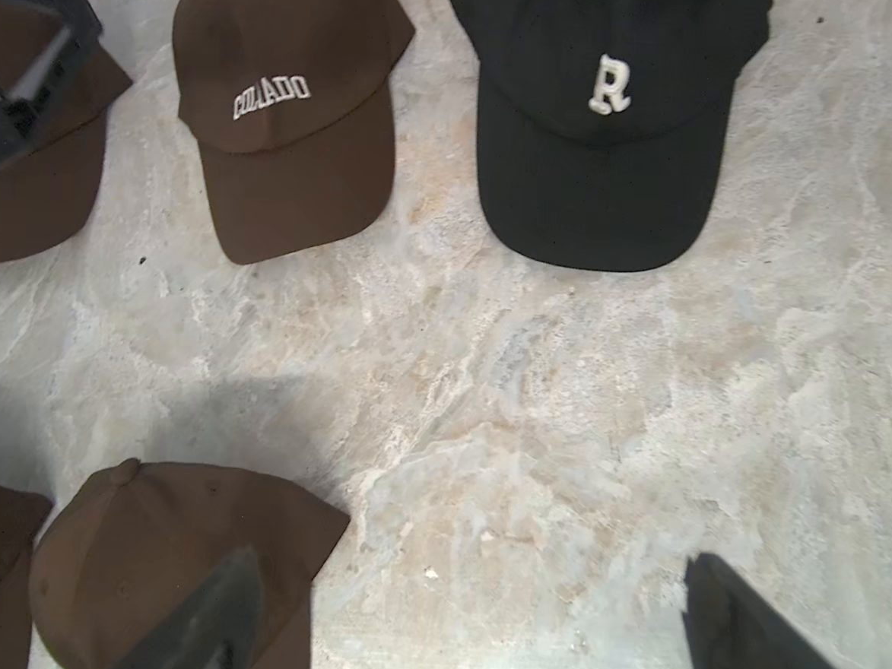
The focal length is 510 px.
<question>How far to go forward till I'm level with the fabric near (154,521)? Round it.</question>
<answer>Approximately 0.13 meters</answer>
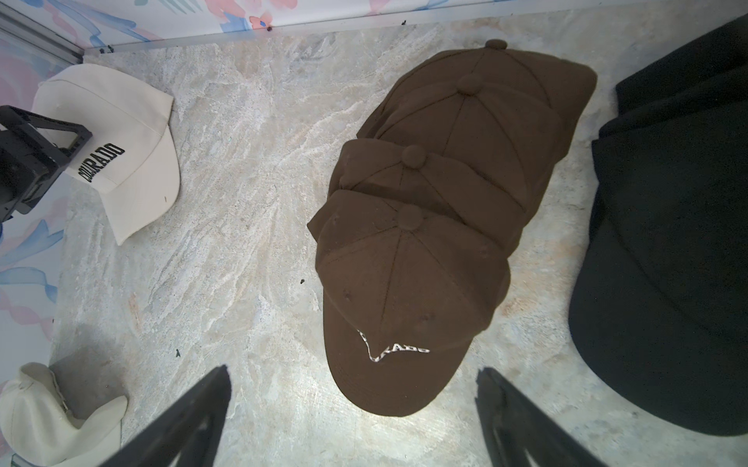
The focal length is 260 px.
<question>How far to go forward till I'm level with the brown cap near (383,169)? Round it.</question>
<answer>Approximately 0.12 meters</answer>
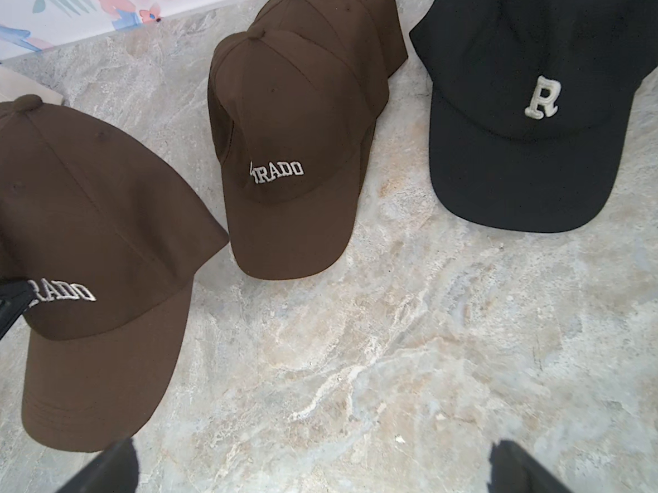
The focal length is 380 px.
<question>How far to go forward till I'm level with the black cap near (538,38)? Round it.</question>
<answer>Approximately 0.28 meters</answer>
